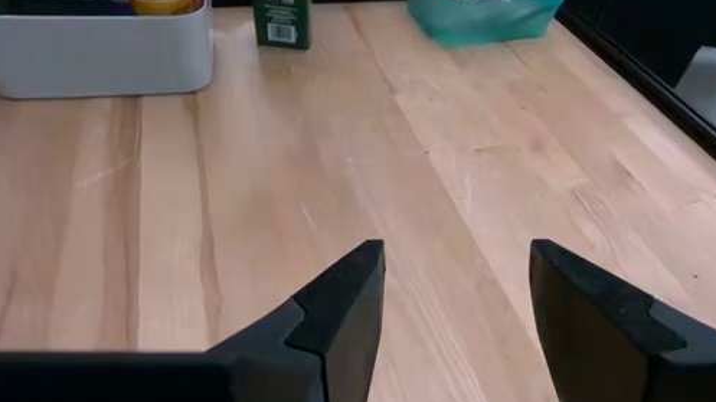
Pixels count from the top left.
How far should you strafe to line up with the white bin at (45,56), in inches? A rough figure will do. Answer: Left: 12 inches.
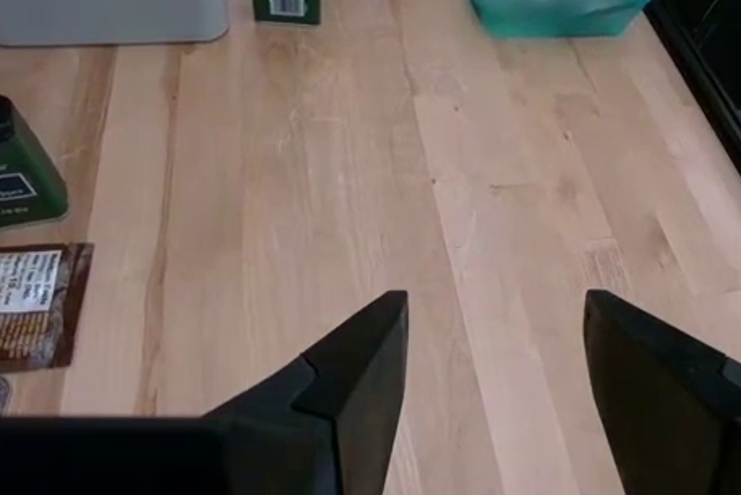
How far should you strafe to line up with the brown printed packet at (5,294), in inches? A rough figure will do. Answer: Left: 10 inches.
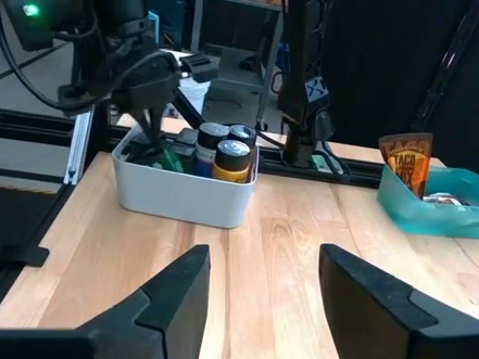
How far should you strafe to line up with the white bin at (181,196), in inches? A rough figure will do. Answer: Left: 3 inches.
